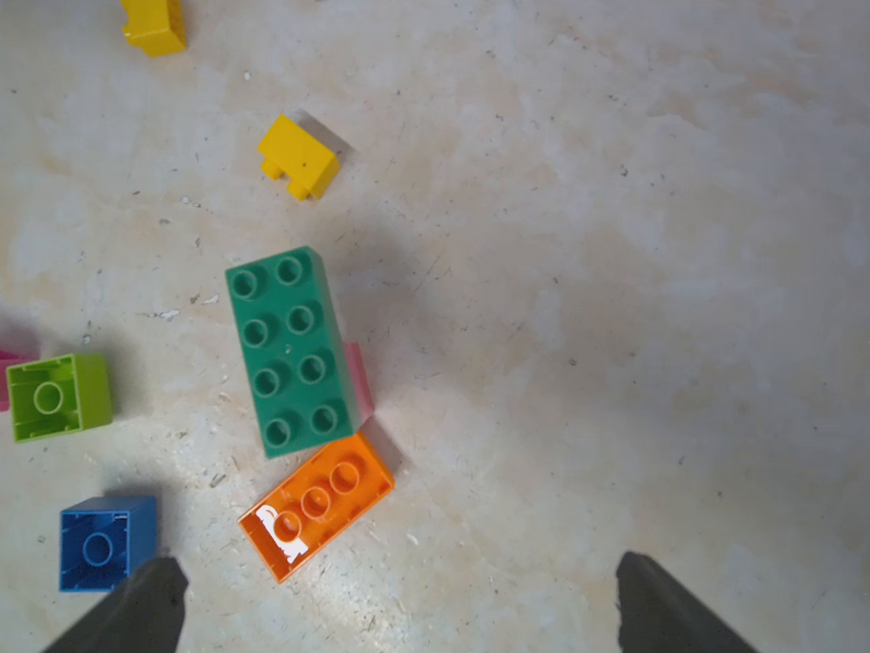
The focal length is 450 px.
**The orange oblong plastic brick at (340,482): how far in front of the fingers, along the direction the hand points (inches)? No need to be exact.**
about 3 in

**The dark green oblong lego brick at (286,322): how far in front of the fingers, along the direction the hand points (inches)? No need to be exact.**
about 3 in

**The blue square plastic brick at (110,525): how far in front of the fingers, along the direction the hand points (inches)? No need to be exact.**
about 3 in

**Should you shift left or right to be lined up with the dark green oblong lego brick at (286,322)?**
left

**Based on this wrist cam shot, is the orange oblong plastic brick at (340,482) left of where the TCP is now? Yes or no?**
yes

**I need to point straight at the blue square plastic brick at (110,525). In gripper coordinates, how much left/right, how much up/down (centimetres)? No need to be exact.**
left: 13 cm / down: 8 cm

